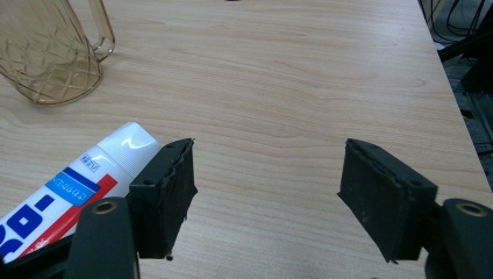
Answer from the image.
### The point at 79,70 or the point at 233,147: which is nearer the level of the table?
The point at 233,147.

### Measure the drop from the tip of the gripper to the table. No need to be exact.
Approximately 6 centimeters.

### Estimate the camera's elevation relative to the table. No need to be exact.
Approximately 15 centimeters.

